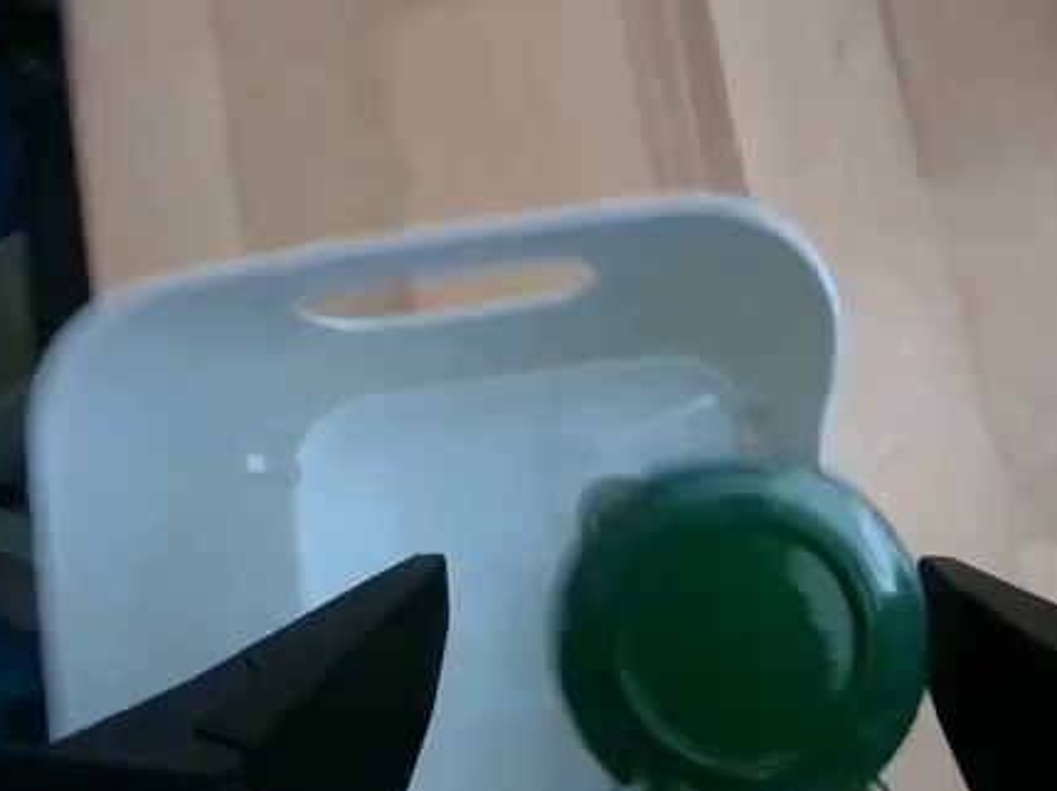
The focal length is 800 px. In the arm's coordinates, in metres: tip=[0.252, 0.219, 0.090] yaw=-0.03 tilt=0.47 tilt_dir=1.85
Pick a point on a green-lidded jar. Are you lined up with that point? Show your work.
Green-lidded jar: pixel (740, 632)
Where the gripper would land: (682, 583)
Error right in the picture: about 0.007 m
Error up in the picture: about -0.004 m
Picture right, in the arm's axes = (cos(yaw), sin(yaw)) = (cos(-0.03), sin(-0.03)) = (1.000, -0.030)
Picture up, in the arm's axes = (-sin(yaw), cos(yaw)) = (0.030, 1.000)
Move = error right * picture right + error up * picture up = 0.007 * (1.000, -0.030) + (-0.004) * (0.030, 1.000) = (0.007, -0.004) m
Goal = tip + move = (0.252, 0.219) + (0.007, -0.004) = (0.259, 0.215) m
Distance to move = sqrt(0.007^2 + (-0.004)^2) = 0.008 m
Lined up (within 0.02 m)? 0.008 < 0.02, so yes
